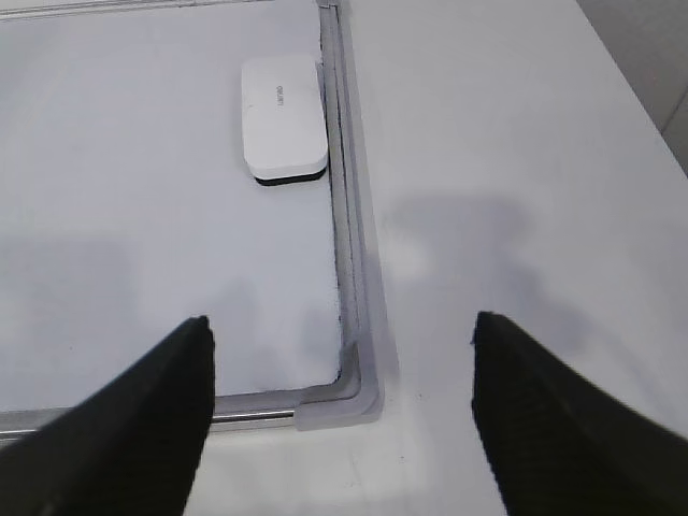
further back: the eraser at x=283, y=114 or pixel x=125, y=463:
eraser at x=283, y=114
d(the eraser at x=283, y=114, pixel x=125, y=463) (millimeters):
346
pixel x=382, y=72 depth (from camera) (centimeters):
48.9
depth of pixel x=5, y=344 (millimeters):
330
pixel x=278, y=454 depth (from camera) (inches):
11.7
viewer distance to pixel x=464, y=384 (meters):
0.318
